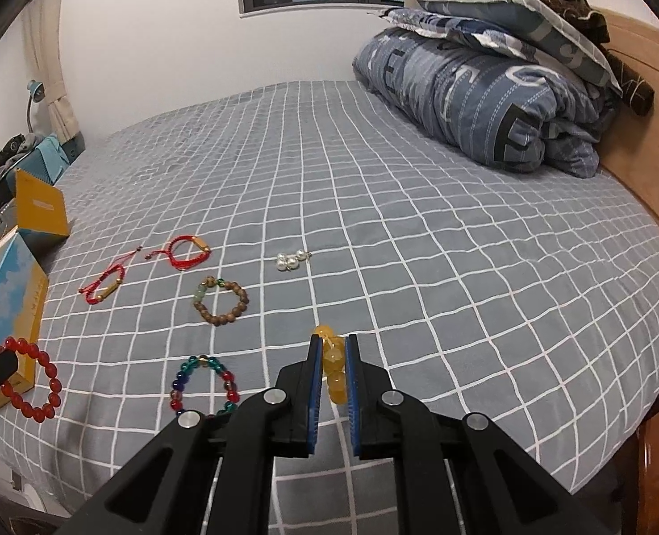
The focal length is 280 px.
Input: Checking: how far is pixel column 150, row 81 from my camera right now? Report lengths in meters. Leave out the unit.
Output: 0.829
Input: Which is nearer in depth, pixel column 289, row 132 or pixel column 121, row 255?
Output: pixel column 121, row 255
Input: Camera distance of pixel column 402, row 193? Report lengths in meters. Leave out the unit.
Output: 0.380
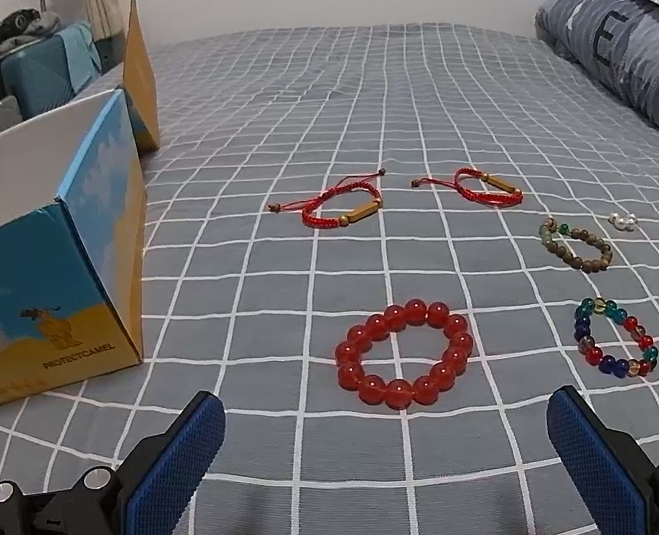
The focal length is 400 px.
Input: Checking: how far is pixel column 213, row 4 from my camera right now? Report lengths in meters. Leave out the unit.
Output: 1.074
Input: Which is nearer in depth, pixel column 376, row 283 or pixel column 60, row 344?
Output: pixel column 60, row 344
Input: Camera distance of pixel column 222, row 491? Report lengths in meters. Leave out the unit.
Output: 0.154
